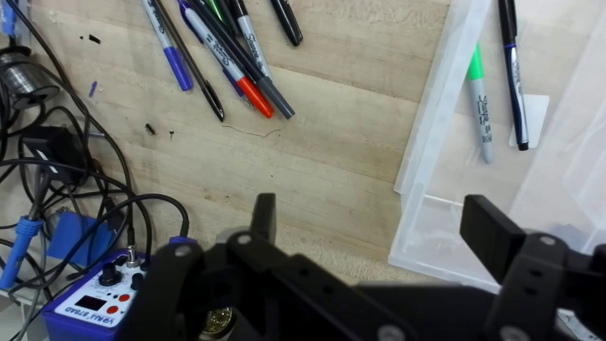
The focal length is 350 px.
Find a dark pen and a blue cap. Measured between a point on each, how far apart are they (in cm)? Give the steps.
Dark pen: pixel (209, 93), depth ≈ 38.9 cm
Blue cap: pixel (173, 56), depth ≈ 38.0 cm
Gap in the image plane ≈ 5.3 cm
Depth gap = 38.9 - 38.0 = 0.9 cm
Total distance = sqrt(gap in the image plane^2 + depth gap^2) = sqrt(5.3^2 + 0.9^2) = 5.4 cm
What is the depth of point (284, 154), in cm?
40.4
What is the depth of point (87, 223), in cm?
48.7
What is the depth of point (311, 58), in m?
0.36
